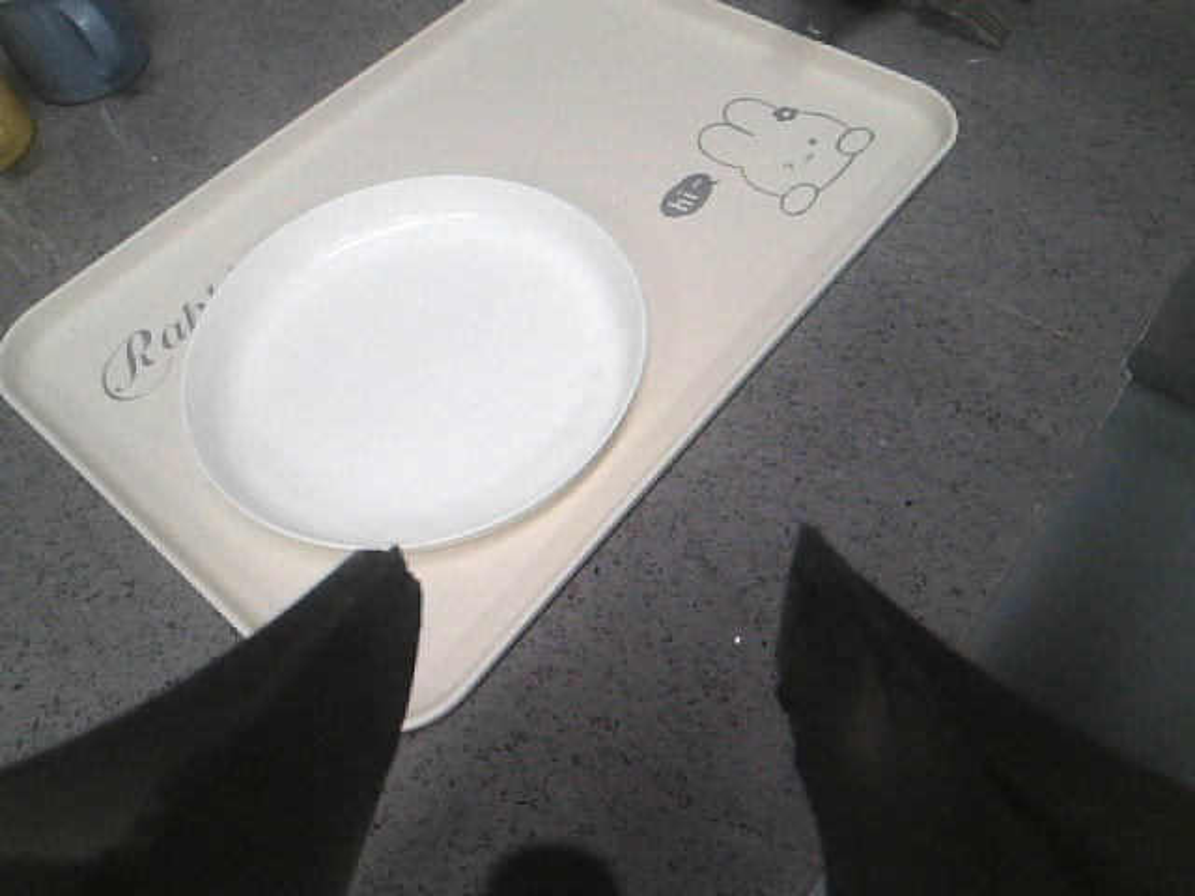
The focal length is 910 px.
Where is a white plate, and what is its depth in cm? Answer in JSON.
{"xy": [417, 359], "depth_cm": 38.0}
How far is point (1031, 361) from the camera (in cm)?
36.1
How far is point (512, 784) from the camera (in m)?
0.289
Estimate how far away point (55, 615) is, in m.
0.332
